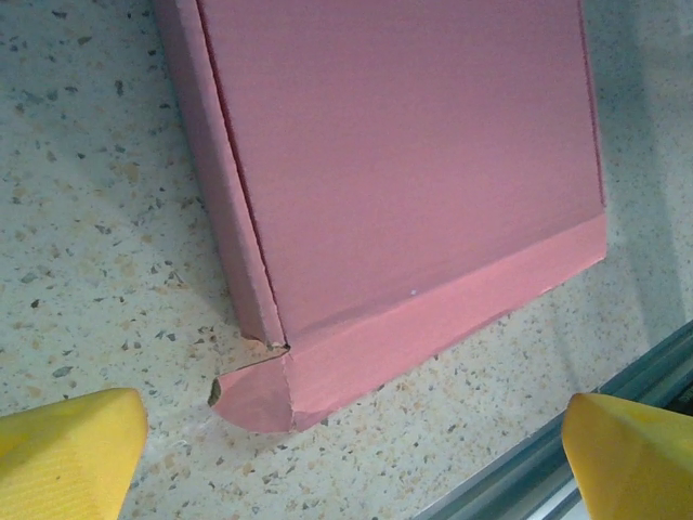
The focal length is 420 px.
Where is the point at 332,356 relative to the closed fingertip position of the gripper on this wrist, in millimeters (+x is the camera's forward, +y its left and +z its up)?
(38, 5, 4)

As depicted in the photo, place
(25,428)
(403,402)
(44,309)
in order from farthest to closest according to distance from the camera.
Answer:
(403,402)
(44,309)
(25,428)

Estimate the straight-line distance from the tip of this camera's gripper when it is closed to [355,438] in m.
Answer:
0.09

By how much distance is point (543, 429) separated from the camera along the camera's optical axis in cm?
25.1

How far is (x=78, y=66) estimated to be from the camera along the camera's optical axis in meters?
0.12

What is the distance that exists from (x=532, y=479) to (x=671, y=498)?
8.66 inches

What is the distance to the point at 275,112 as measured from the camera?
119 mm

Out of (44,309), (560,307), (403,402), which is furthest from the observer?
(560,307)

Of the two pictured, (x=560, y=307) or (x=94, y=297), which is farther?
(x=560, y=307)

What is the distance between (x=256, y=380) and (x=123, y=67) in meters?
0.10

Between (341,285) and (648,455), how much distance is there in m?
0.09

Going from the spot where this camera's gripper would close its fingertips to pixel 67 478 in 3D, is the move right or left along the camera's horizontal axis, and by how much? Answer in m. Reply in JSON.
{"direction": "left", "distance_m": 0.048}

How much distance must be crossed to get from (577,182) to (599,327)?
12.2 cm

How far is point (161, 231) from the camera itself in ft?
0.42

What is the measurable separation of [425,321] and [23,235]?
125 millimetres

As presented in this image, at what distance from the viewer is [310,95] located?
125mm

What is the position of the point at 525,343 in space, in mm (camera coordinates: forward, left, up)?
(233, -100, -47)

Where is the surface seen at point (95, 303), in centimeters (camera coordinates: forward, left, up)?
(12.0, 7.2, -1.3)

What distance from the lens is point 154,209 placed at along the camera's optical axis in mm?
128

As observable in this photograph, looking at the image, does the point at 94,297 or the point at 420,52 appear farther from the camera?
the point at 420,52

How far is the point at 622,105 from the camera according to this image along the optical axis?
0.953 feet

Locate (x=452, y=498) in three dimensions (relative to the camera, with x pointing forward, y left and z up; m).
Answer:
(0.204, -0.052, -0.117)

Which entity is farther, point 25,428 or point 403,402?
point 403,402

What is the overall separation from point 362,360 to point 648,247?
0.951ft

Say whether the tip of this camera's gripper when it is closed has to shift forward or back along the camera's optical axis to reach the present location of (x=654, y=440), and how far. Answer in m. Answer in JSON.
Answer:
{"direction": "back", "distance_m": 0.026}

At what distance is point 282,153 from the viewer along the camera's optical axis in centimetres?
12.0

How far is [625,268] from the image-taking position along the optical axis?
0.30m
